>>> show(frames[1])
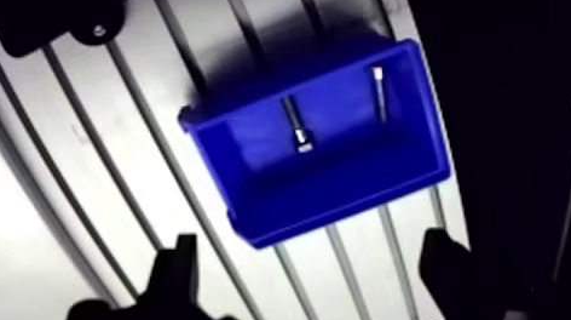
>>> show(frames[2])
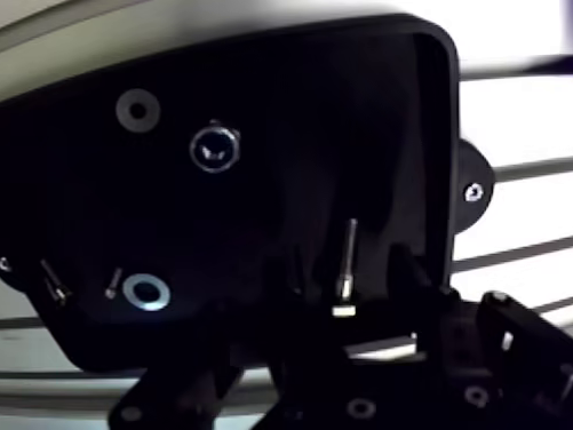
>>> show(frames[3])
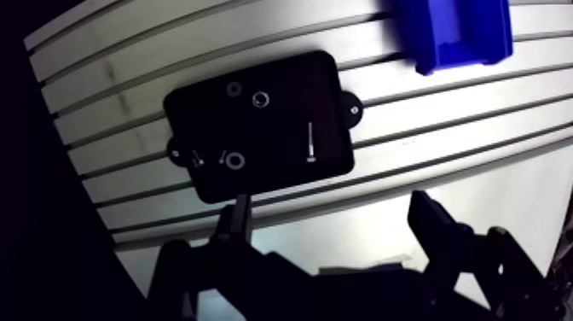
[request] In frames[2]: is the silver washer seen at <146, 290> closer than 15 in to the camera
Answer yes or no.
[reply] yes
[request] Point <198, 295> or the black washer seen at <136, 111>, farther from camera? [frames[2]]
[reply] It's point <198, 295>.
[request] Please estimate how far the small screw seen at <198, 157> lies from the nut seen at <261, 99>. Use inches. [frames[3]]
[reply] Roughly 4.2 in.
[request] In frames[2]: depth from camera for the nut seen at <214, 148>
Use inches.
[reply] 6.2 in or so.
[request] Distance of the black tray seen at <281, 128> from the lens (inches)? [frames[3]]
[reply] It's roughly 15.0 in from the lens.
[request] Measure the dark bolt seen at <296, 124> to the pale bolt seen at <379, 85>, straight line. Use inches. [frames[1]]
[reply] Just about 2.8 in.
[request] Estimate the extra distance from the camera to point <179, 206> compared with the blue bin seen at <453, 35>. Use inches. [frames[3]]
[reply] Estimated 4.4 in.
